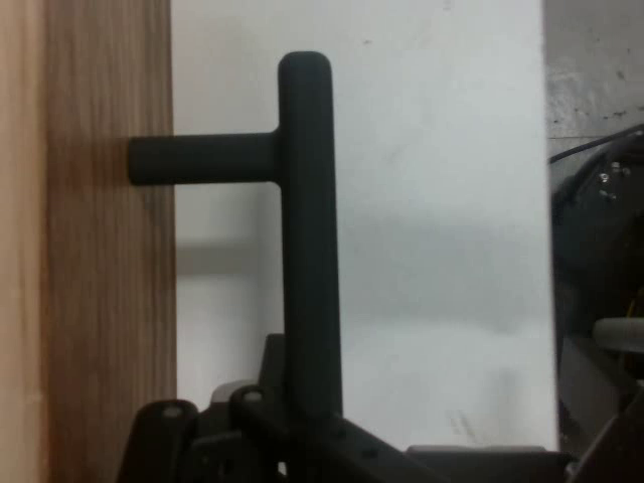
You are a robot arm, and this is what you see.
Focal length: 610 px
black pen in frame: false
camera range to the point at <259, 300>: 24.0 cm
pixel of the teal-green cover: no teal-green cover in view
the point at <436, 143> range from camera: 24.5 cm
